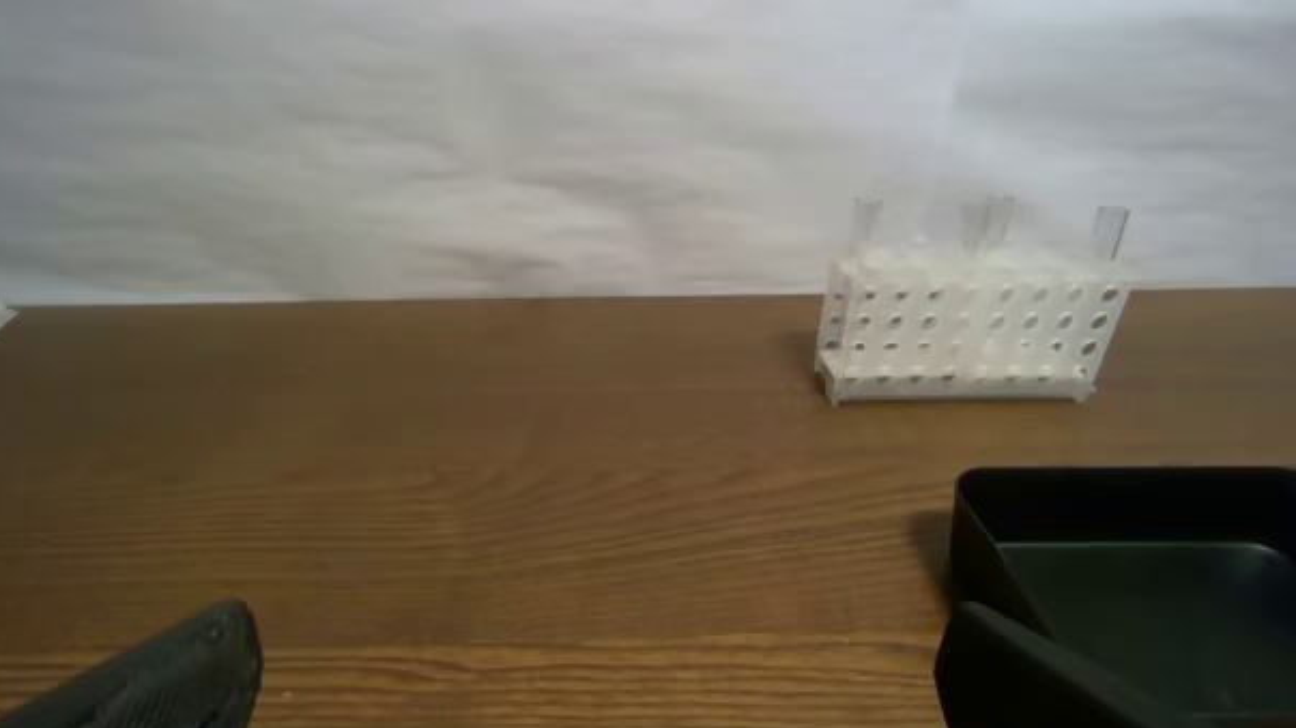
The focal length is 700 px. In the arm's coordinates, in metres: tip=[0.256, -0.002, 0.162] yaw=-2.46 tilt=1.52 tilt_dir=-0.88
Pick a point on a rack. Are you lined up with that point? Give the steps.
Rack: at (968, 329)
Spot straight below the gripper: below the image
Error right in the image ≈ 0.235 m
Error up in the image ≈ 0.362 m
Image right, in the arm's axes = (cos(yaw), sin(yaw)) = (cos(-2.46), sin(-2.46)) = (-0.777, -0.630)
Image up, in the arm's axes = (-sin(yaw), cos(yaw)) = (0.630, -0.777)
Move = error right · image right + error up · image up = 0.235 · (-0.777, -0.630) + 0.362 · (0.630, -0.777) = (0.045, -0.429) m
New position = tip + move = (0.256, -0.002) + (0.045, -0.429) = (0.301, -0.431) m
Length of the move = √(0.045² + (-0.429)²) = 0.431 m
Lined up (within 0.02 m)? 0.431 ≥ 0.02, so no
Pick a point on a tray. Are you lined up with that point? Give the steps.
Tray: at (1125, 499)
Spot straight below the gripper: below the image
Error right in the image ≈ 0.250 m
Error up in the image ≈ 0.208 m
Image right, in the arm's axes = (cos(yaw), sin(yaw)) = (cos(-2.46), sin(-2.46)) = (-0.777, -0.630)
Image up, in the arm's axes = (-sin(yaw), cos(yaw)) = (0.630, -0.777)
Move = error right · image right + error up · image up = 0.250 · (-0.777, -0.630) + 0.208 · (0.630, -0.777) = (-0.063, -0.319) m
New position = tip + move = (0.256, -0.002) + (-0.063, -0.319) = (0.193, -0.321) m
Length of the move = √((-0.063)² + (-0.319)²) = 0.325 m
Lined up (within 0.02 m)? 0.325 ≥ 0.02, so no
